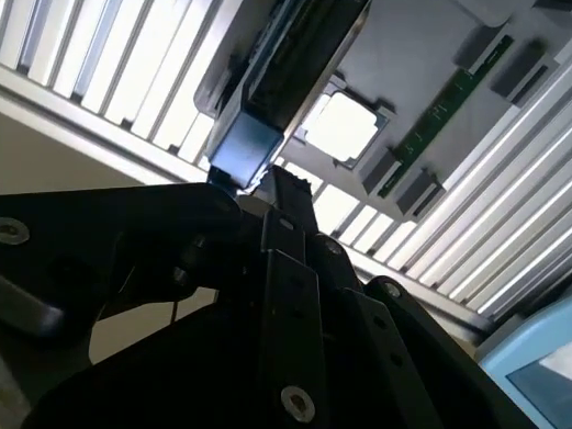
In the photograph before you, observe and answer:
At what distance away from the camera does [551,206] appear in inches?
15.07

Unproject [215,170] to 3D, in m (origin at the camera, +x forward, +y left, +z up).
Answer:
(0.180, 0.029, 0.018)

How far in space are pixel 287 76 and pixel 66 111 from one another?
0.761ft

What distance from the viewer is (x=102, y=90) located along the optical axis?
31.4 cm

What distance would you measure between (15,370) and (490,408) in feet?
0.29

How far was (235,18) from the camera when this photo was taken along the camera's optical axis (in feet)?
0.94

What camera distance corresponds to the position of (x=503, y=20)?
0.17m

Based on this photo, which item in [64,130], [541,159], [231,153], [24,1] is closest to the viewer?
[231,153]

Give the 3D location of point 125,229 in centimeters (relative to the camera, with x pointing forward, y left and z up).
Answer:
(8.8, 3.3, -0.3)

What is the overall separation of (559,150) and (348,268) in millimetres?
313

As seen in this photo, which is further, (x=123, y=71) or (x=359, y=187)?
(x=359, y=187)

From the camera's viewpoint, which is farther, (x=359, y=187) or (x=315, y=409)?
(x=359, y=187)

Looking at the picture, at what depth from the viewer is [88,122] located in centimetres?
32.6

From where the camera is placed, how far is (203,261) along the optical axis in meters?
0.11

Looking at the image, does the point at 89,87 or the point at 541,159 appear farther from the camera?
the point at 541,159

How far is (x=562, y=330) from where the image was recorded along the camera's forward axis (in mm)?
408

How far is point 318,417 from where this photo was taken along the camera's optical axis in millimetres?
66

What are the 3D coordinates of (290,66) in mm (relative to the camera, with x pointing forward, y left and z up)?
(162, -2, 55)

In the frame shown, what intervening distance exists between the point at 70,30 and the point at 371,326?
0.30 metres

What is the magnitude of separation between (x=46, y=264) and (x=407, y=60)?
290 mm

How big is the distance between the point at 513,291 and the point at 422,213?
164 millimetres

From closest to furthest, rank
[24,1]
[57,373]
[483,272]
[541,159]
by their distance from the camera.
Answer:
[57,373]
[24,1]
[541,159]
[483,272]

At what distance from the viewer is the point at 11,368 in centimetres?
6.2
